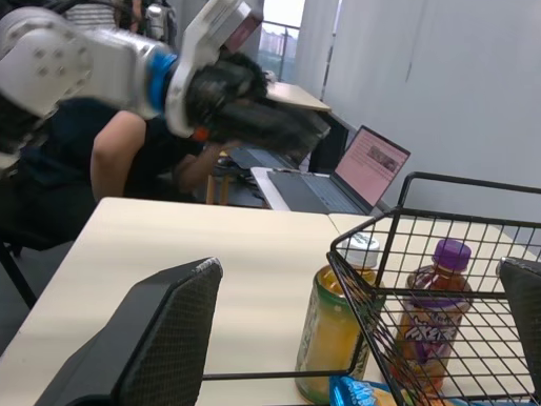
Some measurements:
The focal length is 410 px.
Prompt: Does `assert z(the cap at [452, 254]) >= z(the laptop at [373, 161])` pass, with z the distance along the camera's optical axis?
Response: No

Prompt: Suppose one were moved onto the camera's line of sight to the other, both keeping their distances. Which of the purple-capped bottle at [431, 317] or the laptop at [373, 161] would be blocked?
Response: The laptop

